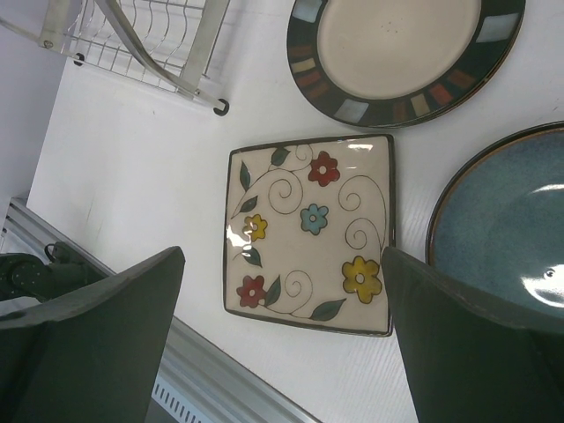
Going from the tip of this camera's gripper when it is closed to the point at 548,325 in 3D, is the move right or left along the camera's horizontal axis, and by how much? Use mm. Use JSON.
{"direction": "right", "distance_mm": 55}

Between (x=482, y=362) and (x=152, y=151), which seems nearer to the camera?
(x=482, y=362)

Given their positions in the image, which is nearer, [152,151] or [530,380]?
[530,380]

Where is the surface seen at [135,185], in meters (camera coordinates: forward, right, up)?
(0.566, -0.244, 0.051)

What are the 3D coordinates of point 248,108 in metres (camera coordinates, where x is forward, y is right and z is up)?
(0.465, -0.046, 0.145)

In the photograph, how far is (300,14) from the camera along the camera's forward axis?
383 millimetres

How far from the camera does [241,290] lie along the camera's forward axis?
1.435 feet

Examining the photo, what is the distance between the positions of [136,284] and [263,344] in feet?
1.176

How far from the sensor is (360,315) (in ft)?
1.200

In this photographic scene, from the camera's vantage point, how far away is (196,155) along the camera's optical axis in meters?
0.505

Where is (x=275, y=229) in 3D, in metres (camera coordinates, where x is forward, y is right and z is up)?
(0.429, -0.010, -0.017)

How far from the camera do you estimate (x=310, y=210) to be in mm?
410

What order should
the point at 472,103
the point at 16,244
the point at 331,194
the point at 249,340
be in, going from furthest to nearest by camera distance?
the point at 16,244 → the point at 249,340 → the point at 331,194 → the point at 472,103

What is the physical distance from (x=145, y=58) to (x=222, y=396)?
0.422m

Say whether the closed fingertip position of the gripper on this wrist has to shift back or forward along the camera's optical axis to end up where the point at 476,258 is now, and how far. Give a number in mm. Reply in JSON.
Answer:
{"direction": "forward", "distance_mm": 164}

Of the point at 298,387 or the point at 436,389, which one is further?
the point at 298,387

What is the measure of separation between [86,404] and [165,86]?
54.8cm

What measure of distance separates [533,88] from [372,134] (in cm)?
14.9

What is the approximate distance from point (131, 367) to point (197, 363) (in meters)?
0.419

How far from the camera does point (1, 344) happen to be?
56 millimetres

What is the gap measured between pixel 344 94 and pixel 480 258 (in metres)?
0.209

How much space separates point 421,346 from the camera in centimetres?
10.8

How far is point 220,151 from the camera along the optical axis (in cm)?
48.4

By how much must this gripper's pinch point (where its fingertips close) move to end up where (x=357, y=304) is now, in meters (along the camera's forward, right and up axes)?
(0.222, 0.082, -0.078)

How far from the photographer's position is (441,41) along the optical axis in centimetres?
32.5

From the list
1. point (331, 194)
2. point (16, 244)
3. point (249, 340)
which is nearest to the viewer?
point (331, 194)

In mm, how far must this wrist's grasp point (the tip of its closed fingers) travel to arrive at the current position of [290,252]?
270
